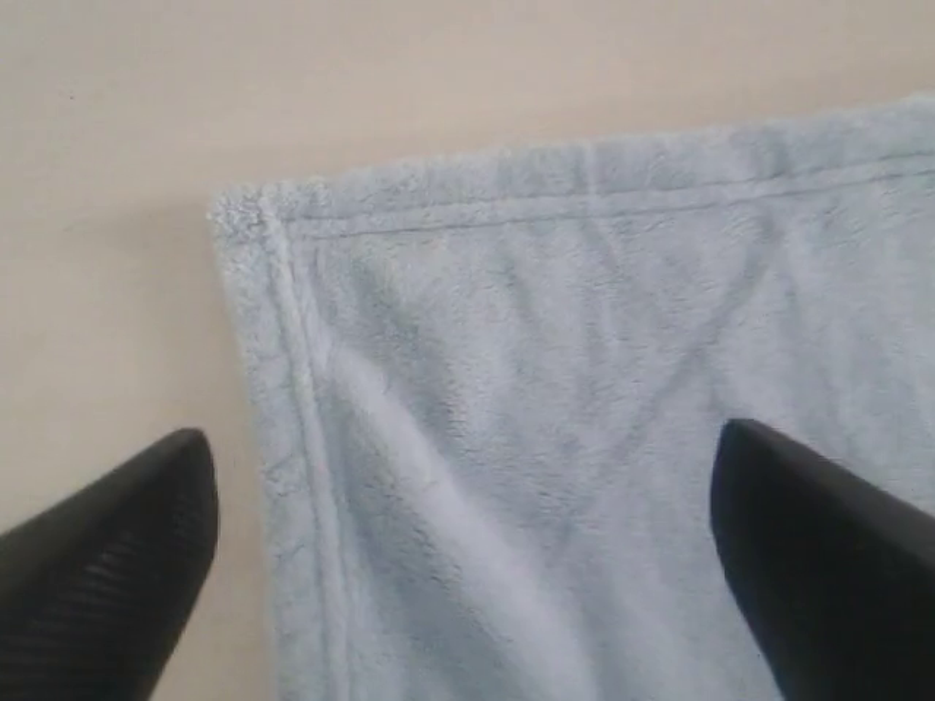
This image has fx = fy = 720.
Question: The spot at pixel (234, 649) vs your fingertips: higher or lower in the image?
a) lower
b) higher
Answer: a)

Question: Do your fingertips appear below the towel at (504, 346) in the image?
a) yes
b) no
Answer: a)

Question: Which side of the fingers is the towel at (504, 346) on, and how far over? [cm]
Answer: right by 1.1 centimeters

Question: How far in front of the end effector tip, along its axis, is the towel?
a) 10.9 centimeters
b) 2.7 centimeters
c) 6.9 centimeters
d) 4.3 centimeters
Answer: a)

